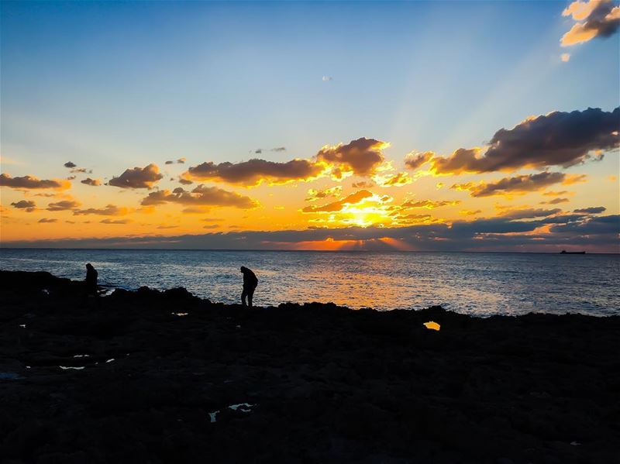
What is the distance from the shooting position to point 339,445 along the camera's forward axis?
23.4ft

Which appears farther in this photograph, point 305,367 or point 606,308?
point 606,308

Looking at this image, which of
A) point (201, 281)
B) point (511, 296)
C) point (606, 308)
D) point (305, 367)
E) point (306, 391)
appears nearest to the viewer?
point (306, 391)

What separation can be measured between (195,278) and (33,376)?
51983 millimetres

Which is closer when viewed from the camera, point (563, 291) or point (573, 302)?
point (573, 302)

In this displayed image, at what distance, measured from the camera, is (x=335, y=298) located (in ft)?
136

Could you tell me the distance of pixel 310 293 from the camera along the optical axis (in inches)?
1751

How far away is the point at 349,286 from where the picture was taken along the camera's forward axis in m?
55.3

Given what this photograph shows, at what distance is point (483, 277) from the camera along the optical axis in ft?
252

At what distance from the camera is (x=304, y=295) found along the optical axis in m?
42.6

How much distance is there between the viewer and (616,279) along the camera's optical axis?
7544cm

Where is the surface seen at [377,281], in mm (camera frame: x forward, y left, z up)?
(64312, -11003, -8141)

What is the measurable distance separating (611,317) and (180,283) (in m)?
45.4

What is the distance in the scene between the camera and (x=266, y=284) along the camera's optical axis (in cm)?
5247

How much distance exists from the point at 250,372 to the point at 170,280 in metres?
50.3

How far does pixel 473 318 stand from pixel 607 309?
25.2m

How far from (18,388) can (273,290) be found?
122ft

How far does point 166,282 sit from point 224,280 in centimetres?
871

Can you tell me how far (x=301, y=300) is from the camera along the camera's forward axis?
37.8 metres

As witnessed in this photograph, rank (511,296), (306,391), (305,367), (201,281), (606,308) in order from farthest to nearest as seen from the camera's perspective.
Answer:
(201,281) > (511,296) > (606,308) > (305,367) > (306,391)

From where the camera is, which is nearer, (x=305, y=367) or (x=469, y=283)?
(x=305, y=367)

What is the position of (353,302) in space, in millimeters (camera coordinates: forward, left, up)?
(38719, -4327, -6969)

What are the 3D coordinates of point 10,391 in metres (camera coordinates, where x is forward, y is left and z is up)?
(8.95, 6.84, -3.64)
